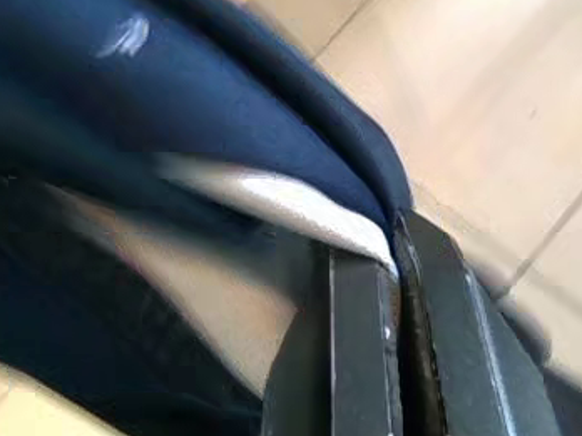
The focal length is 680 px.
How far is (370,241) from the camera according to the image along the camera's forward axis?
88 millimetres

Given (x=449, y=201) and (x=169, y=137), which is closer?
(x=169, y=137)

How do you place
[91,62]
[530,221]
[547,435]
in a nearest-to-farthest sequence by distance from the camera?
[547,435] → [91,62] → [530,221]

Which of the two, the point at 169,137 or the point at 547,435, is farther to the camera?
the point at 169,137

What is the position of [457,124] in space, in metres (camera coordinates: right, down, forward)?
(0.234, -0.131, 0.931)

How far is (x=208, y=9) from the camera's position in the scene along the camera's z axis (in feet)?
0.323

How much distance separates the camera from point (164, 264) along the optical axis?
0.114 metres

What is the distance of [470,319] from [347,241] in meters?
0.019

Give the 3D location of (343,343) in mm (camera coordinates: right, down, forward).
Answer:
(6, 13, 75)

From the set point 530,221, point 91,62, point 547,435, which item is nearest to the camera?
point 547,435

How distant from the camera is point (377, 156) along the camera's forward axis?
10.4 centimetres

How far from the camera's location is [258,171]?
0.093 metres

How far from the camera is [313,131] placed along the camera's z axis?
101 millimetres

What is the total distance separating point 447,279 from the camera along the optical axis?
0.267ft

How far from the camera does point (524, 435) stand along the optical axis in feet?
0.223

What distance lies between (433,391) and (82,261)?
2.90 inches

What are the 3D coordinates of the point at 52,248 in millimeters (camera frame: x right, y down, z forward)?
(-42, 5, 124)

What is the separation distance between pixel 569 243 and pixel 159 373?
77.6cm

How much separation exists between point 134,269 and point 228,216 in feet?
0.084

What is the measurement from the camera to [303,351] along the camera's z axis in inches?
2.99

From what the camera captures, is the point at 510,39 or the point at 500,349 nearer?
the point at 500,349

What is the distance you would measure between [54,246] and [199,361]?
0.033 metres
